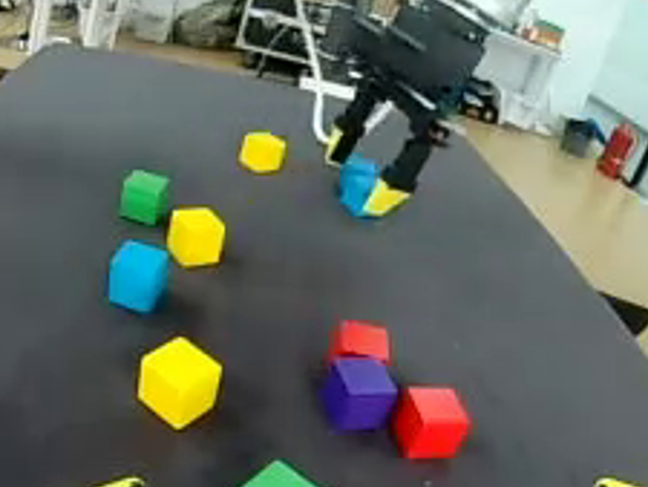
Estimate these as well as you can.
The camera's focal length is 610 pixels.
> Reading the objects left to right like words in a sentence, does the purple cube at (358, 390) come before or after the yellow cube at (180, 381)?
After.
> Suppose the robot picks up the red cube at (427, 413), then the yellow cube at (180, 381). Which way does its hand move between the picks, left or right?
Left.
> Poking the blue cube at (139, 266) so it drifts away from the purple cube at (358, 390): left or right side, as the camera sees it?
Right.
> Copying the photo's arrangement of the blue cube at (139, 266) and the red cube at (427, 413) onto a shelf, which side would the red cube at (427, 413) occupy, left or right?
Right.
